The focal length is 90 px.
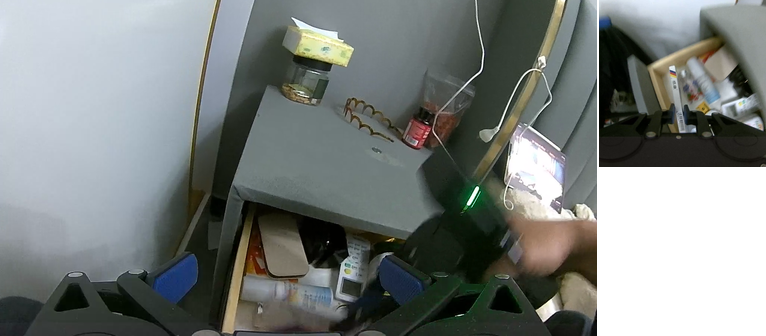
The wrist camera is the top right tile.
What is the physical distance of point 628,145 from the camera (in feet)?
0.128

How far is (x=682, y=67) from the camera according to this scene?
291 millimetres

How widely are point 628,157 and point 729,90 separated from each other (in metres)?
0.256

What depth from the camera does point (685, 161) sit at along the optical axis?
0.035 meters

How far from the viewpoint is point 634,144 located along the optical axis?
4.1 cm

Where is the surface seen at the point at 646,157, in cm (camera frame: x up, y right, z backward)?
(-3.7, -1.7, -3.4)

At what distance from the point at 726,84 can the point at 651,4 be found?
28.9 centimetres

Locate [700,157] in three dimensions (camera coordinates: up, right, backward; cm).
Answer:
(-3.7, 1.0, -3.7)

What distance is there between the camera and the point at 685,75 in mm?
269

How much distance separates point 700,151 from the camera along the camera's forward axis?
4.1 centimetres

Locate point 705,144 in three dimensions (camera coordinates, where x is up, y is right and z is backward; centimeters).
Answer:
(-3.5, 1.3, -4.5)

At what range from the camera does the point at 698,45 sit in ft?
0.777

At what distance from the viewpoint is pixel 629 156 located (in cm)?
3.2

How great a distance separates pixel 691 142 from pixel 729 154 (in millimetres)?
23

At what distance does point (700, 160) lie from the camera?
0.035 metres

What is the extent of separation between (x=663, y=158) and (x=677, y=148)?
1.0cm
